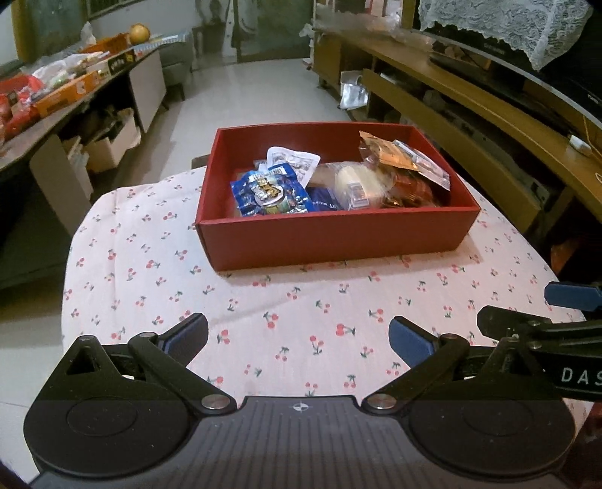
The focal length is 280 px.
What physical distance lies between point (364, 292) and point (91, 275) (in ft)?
1.009

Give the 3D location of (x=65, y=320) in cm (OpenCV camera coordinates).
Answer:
(-26.4, 7.4, 22.6)

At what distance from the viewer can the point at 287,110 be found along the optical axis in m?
1.251

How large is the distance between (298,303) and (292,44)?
2826 mm

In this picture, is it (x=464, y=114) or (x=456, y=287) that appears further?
(x=464, y=114)

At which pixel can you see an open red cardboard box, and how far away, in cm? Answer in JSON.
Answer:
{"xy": [331, 241], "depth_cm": 26.5}

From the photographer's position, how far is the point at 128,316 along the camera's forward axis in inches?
9.44

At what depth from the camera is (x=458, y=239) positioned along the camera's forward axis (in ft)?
0.951

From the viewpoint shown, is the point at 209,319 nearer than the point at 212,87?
Yes

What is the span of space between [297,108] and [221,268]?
1236 mm

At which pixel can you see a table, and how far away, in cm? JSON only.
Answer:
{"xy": [98, 241], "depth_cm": 29.2}

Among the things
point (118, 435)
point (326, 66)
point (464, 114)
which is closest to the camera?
point (118, 435)

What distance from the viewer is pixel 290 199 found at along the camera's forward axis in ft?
0.889

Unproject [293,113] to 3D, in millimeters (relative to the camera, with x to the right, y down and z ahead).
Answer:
(-39, -669, 1228)

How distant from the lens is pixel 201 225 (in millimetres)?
227

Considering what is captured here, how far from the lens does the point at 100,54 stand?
0.706m

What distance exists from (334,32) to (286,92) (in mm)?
523

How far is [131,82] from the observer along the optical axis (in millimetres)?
738

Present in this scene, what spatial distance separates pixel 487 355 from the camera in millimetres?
77
